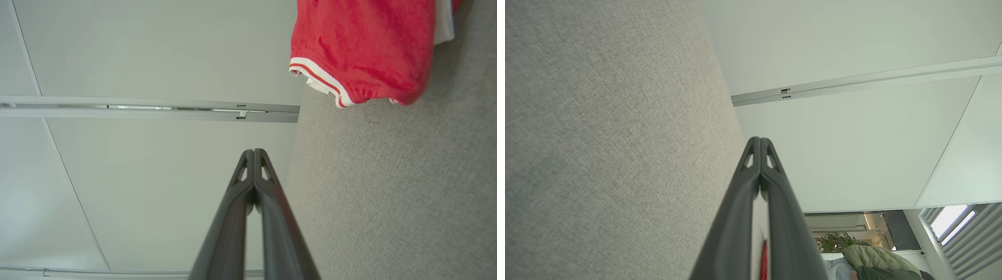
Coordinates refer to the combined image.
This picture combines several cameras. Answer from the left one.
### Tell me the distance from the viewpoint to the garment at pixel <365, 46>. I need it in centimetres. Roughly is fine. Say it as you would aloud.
twelve centimetres

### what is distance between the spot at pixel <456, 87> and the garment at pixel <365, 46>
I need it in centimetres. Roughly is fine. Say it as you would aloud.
five centimetres

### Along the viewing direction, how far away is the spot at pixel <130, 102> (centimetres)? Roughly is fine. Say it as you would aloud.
forty-three centimetres

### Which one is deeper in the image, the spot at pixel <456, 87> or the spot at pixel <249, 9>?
the spot at pixel <249, 9>

